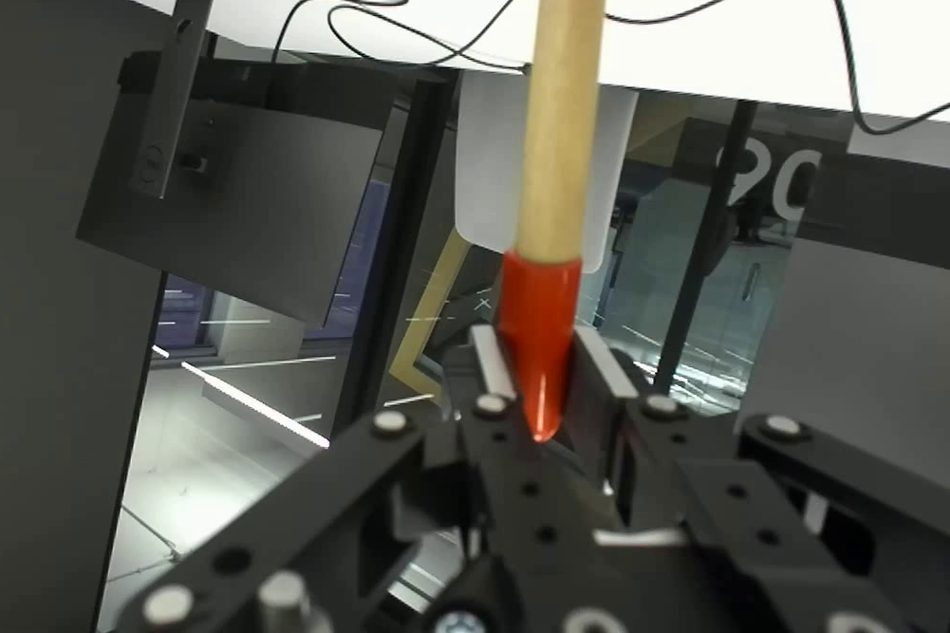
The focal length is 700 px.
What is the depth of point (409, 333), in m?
5.820
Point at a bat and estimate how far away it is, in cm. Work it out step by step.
Pixel: (563, 131)
Opposite edges: (522, 190), (585, 197)
Size in pixels = √((585 - 522)² + (197 - 190)²) = 63 px
Physical size ≈ 1.4 cm
Distance from the camera = focal length × physical size / size in pixels = 700 × 1.4 / 63 = 15.6 cm
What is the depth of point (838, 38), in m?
0.780
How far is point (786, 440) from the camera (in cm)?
11.8
